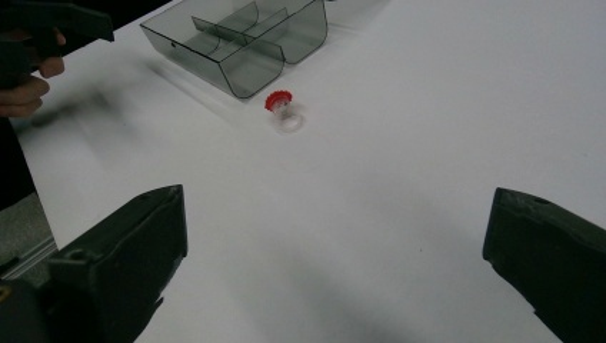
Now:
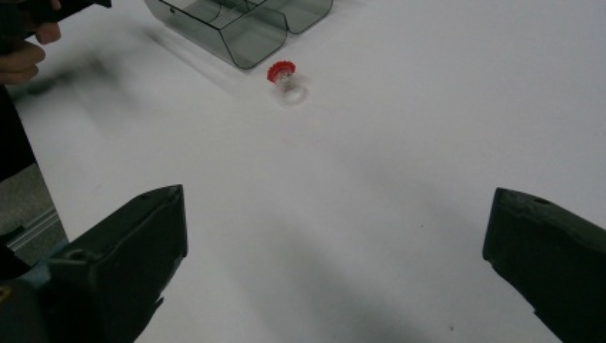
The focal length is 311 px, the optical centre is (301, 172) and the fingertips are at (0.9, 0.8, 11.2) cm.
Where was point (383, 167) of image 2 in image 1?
[381, 191]
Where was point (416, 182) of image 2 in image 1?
[414, 204]
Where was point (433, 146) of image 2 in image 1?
[430, 169]
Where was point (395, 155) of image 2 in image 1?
[392, 178]
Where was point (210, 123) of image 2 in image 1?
[209, 152]
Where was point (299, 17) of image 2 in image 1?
[295, 49]
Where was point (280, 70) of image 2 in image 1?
[277, 99]
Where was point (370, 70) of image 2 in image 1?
[365, 97]
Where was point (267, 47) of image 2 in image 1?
[265, 78]
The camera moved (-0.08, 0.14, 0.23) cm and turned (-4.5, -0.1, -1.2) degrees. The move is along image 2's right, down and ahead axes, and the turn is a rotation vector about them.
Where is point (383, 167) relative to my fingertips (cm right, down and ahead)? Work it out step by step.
In image 1: (381, 191)
Lens distortion: small
Corrected for the turn = (381, 191) rotated by (4.5, 0.1, 1.2) degrees = (381, 168)
Disparity in x = 381 - 383 = -2 px, too small to triangulate
Depth ≈ 18.3 cm
Right of the camera = (x - centre x) * depth / focal length = (383 - 301) * 18.3 / 311 = 4.8 cm
Down from the camera = (y - centre y) * depth / focal length = (167 - 172) * 18.3 / 311 = -0.3 cm
From the fingertips = (right, down, depth) - fingertips = (4.8, -0.3, 18.3) - (0.9, 0.8, 11.2) = (3.9, -1.1, 7.1) cm
If I closed now, would that point be between the fingertips? no
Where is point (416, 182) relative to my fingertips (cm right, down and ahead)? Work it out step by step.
In image 1: (414, 204)
Lens distortion: small
Corrected for the turn = (414, 204) rotated by (4.5, 0.1, 1.2) degrees = (414, 182)
Disparity in x = 414 - 416 = -2 px, too small to triangulate
Depth ≈ 17.2 cm
Right of the camera = (x - centre x) * depth / focal length = (416 - 301) * 17.2 / 311 = 6.4 cm
Down from the camera = (y - centre y) * depth / focal length = (182 - 172) * 17.2 / 311 = 0.6 cm
From the fingertips = (right, down, depth) - fingertips = (6.4, 0.6, 17.2) - (0.9, 0.8, 11.2) = (5.5, -0.2, 6.0) cm
If I closed now, would that point be between the fingertips? no
